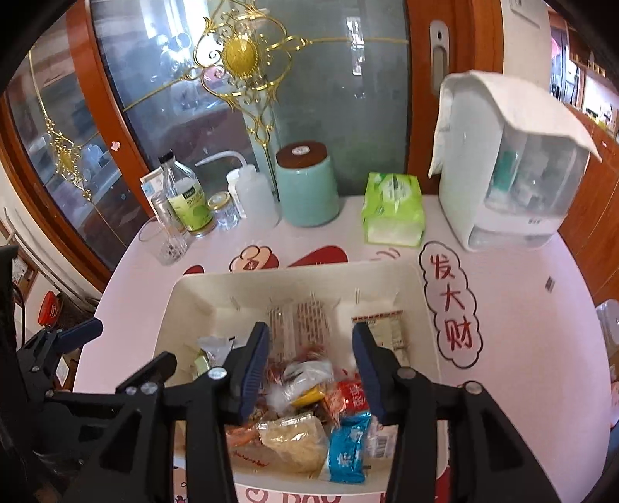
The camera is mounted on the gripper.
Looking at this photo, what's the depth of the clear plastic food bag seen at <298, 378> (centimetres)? 21.6 centimetres.
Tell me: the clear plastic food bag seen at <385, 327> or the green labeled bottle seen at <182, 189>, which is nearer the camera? The clear plastic food bag.
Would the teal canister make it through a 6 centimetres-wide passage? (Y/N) N.
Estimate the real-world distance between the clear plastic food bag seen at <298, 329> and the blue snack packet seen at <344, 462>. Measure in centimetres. 16.2 centimetres.
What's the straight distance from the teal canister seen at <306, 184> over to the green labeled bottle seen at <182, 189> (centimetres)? 24.2 centimetres.
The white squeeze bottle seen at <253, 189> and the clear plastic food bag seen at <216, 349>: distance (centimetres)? 27.3 centimetres.
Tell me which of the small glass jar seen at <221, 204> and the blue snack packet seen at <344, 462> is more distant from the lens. The small glass jar.
